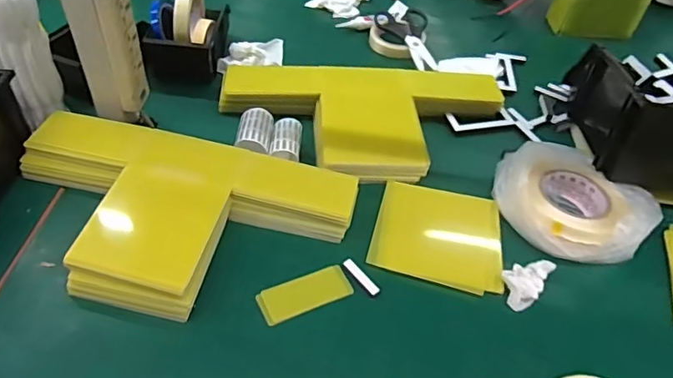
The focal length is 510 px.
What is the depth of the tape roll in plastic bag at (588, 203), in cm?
64.2
